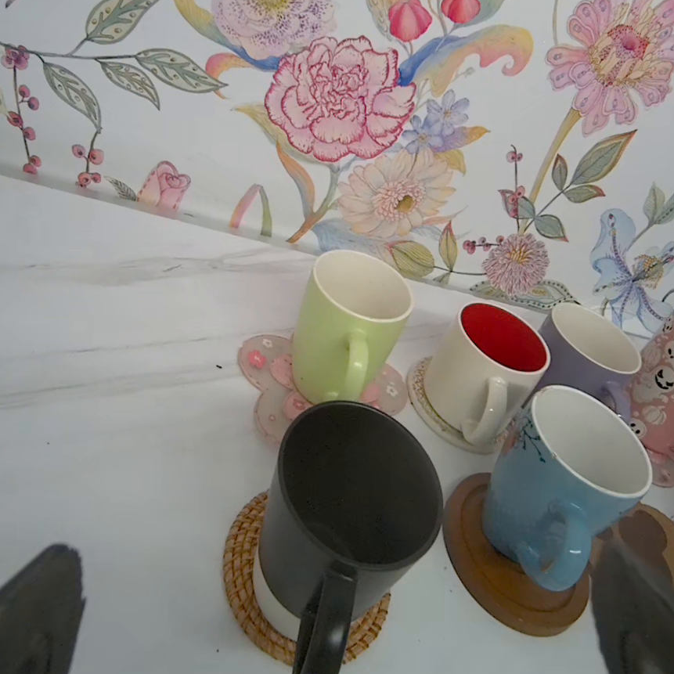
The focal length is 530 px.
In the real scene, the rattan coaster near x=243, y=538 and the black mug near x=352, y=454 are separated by 9 cm, point to point.
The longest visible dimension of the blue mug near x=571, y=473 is 12 cm.
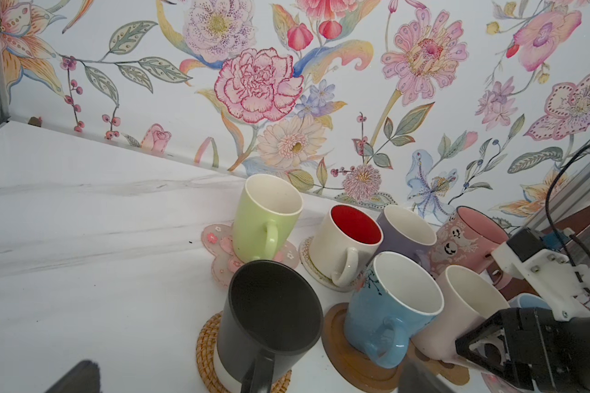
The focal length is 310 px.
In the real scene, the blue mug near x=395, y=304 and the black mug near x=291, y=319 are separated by 11 cm, point to point.
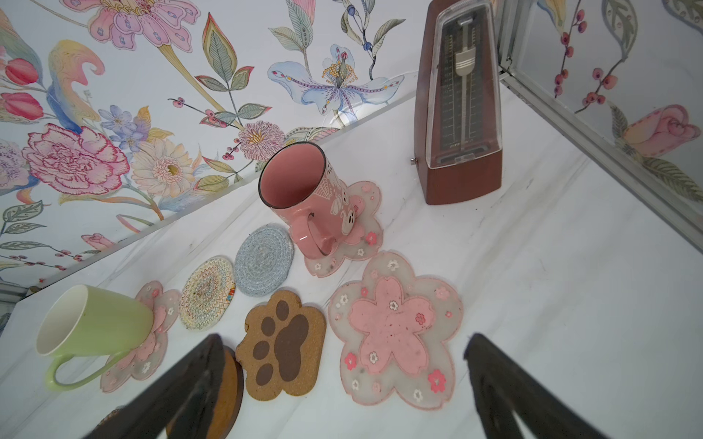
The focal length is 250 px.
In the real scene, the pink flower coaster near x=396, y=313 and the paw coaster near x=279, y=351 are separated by 15 cm, point to point.
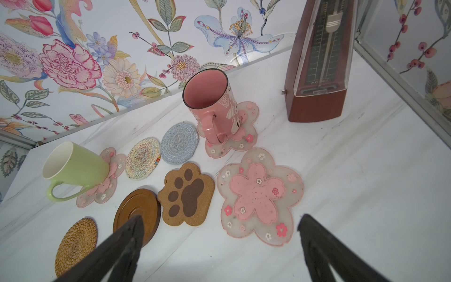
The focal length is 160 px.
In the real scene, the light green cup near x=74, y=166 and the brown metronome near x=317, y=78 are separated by 50 cm, point to point.
